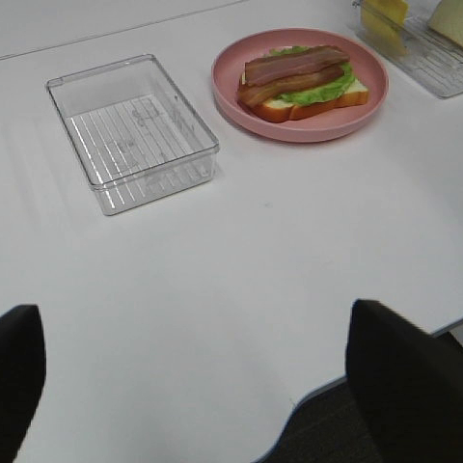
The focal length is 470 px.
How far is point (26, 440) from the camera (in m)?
0.340
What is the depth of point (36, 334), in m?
0.113
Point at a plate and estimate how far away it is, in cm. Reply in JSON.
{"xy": [332, 124], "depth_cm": 54.7}
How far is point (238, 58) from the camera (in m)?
0.629
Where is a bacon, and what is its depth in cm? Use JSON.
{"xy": [265, 69], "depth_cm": 55.0}
